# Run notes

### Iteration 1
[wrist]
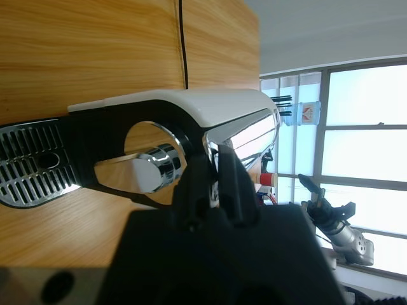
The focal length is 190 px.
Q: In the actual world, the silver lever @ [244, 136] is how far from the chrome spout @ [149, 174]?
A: That's roughly 78mm.
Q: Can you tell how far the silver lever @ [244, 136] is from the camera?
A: Roughly 150mm from the viewpoint.
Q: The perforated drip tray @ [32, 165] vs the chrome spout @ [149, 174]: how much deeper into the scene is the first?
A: About 65mm.
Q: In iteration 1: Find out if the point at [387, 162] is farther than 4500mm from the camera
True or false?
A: false

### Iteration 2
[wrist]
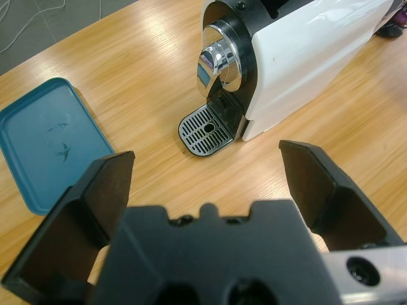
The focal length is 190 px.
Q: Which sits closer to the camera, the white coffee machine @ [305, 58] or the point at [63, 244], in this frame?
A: Pretty sure it's the point at [63, 244].
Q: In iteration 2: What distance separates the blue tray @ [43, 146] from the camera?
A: 347mm from the camera.
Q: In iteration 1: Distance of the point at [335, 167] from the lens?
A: Approximately 2107mm.

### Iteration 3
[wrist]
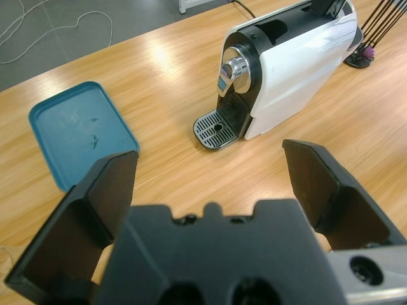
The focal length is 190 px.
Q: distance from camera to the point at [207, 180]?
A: Roughly 394mm.

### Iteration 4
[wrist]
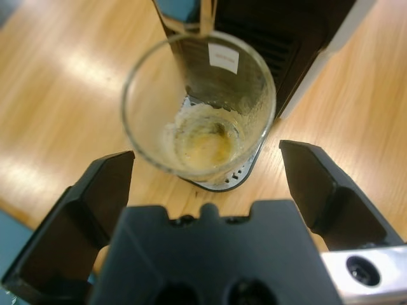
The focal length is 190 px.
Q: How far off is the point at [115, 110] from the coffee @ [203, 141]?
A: roughly 117mm
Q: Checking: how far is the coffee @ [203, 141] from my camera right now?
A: About 166mm.
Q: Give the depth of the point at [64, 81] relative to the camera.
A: It's about 227mm away.
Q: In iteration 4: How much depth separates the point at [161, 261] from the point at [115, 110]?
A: The point at [115, 110] is 168mm farther back.
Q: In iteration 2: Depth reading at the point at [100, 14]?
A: Close to 1303mm.
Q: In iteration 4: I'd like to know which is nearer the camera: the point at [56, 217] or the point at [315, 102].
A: The point at [56, 217] is nearer.
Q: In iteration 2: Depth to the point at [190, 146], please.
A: It's roughly 324mm from the lens.
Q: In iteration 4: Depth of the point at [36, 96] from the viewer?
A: I'd estimate 227mm.
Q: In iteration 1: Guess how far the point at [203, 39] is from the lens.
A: The camera is 467mm from the point at [203, 39].
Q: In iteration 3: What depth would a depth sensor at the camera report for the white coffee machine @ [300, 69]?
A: It's 272mm away.
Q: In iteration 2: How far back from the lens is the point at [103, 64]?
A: 389mm from the camera.
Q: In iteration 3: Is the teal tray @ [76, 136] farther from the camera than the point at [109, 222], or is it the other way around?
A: Farther: the teal tray @ [76, 136]
